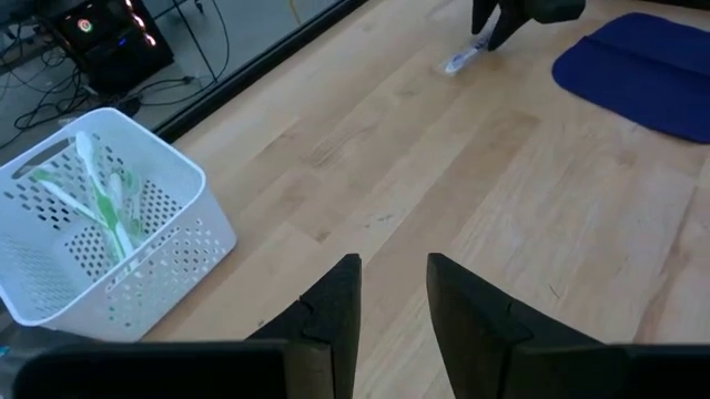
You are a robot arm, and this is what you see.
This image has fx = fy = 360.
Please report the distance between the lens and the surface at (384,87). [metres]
About 0.449 m from the camera.
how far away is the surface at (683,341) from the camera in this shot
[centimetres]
23.9 cm from the camera.
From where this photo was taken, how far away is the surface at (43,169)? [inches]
That's 13.2 in.
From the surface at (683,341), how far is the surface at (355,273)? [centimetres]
That's roughly 27.6 cm.
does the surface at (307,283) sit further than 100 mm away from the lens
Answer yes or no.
yes
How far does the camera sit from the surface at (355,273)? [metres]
Approximately 0.090 m.
